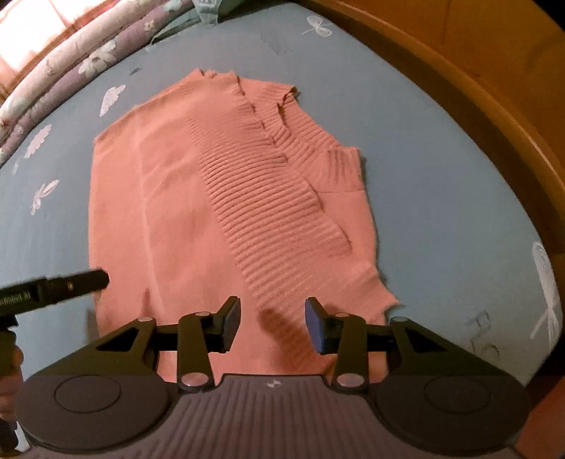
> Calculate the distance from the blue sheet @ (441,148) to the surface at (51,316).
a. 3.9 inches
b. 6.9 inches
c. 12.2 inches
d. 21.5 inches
d
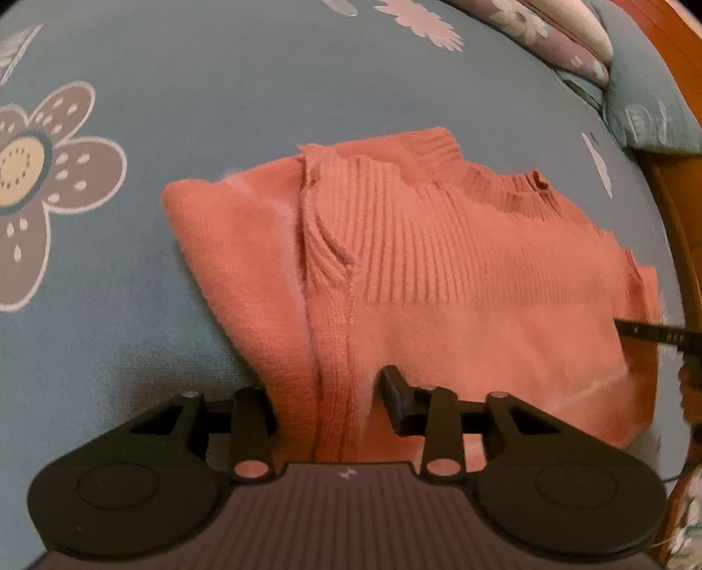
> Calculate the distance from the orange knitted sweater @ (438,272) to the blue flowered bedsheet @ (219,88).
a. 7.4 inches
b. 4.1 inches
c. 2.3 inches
a
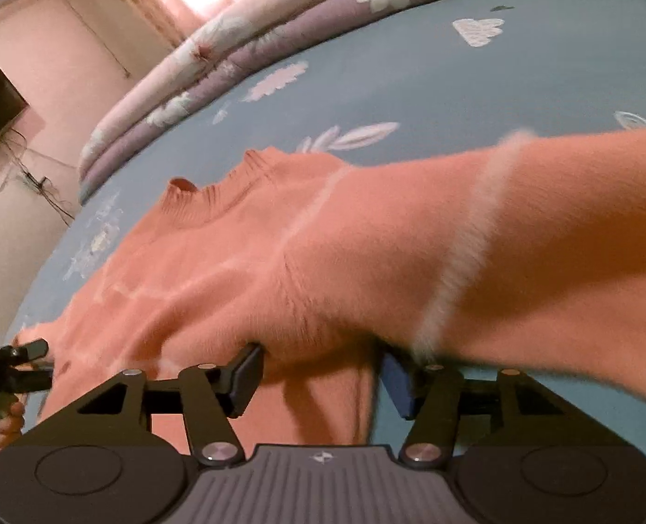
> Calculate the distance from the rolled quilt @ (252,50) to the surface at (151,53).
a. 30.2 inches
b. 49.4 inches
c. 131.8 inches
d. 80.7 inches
d
